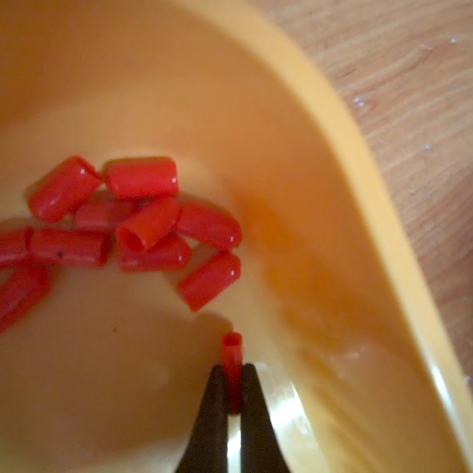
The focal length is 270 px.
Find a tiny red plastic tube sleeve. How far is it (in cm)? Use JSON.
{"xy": [74, 181], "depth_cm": 8.5}
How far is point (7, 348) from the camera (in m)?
0.089
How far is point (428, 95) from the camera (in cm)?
12.1
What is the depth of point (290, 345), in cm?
9.9
